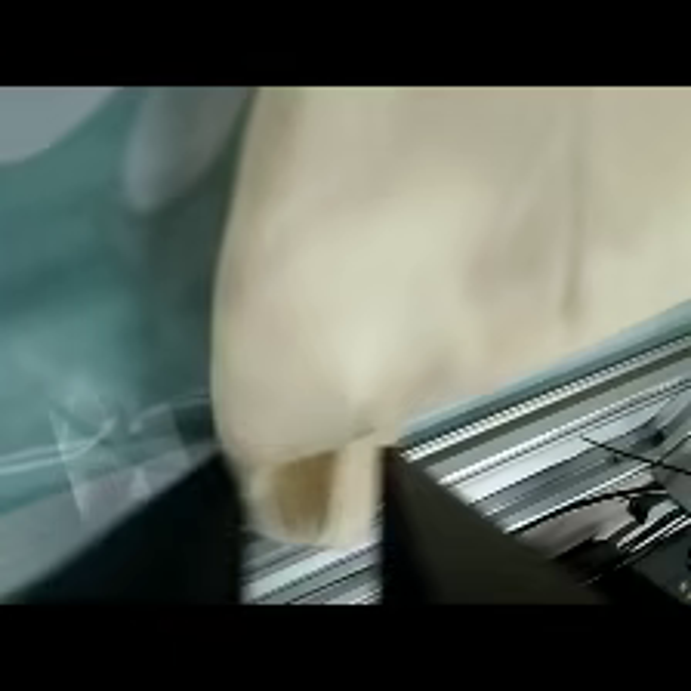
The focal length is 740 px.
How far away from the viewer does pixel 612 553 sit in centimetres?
67.8
